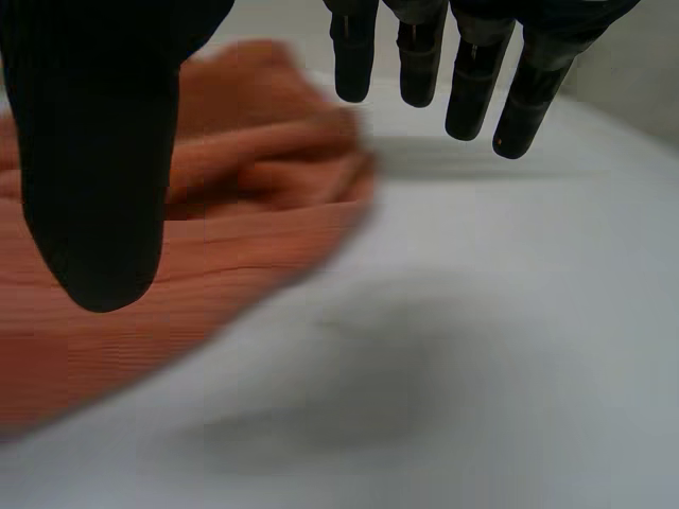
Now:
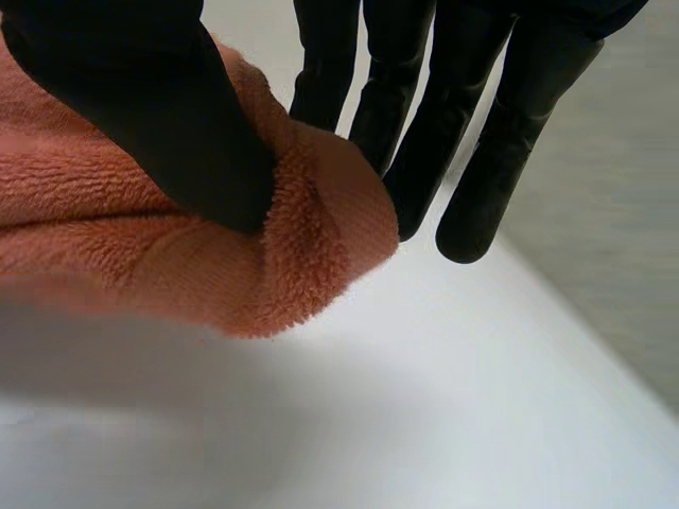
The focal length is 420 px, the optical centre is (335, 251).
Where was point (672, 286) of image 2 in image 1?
out of view
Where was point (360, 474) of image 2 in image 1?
[563, 347]
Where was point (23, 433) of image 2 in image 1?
[318, 339]
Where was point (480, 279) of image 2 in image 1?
[628, 180]
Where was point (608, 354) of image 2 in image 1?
out of view
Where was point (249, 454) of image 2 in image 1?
[471, 339]
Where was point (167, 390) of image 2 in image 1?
[395, 304]
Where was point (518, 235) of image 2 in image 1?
[662, 128]
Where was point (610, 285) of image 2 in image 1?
out of view
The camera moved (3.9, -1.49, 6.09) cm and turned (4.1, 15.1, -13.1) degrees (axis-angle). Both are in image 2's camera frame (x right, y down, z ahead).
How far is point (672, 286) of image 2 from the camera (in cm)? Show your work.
Match in image 1: out of view, so can't triangulate
Depth ≈ 56.0 cm
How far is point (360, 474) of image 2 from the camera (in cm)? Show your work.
Match in image 1: (563, 347)
Lens distortion: small
Without the rotation = (563, 347) rotated by (-4.1, -15.1, 13.1) degrees = (411, 403)
Shift in y = 403 − 474 = -71 px
Pixels from centre = 403 − 251 = 152 px
Depth = (focal length × move down − pixels from centre × move ahead) / shift = (420 × (-1.49) − 152 × 6.09) / (-71) = (-625.8 − 925.68) / (-71) = -1551.48 / (-71) = 21.9 cm
